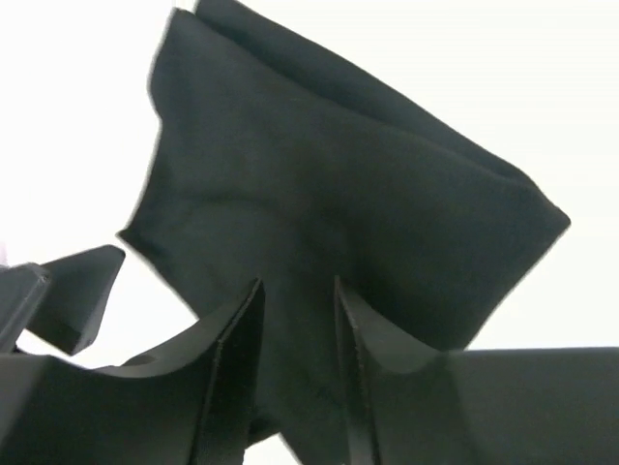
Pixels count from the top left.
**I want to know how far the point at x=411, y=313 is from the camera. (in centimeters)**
Somewhere near 15.1 cm.

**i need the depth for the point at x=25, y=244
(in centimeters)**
The depth is 42.9 cm.

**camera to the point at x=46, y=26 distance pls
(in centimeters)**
About 32.2 cm.

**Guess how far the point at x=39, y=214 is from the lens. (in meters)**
Roughly 0.392 m.

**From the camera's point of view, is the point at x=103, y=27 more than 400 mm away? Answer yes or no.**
No.

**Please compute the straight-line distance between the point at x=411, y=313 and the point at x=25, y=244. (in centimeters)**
About 46.0 cm, straight-line.

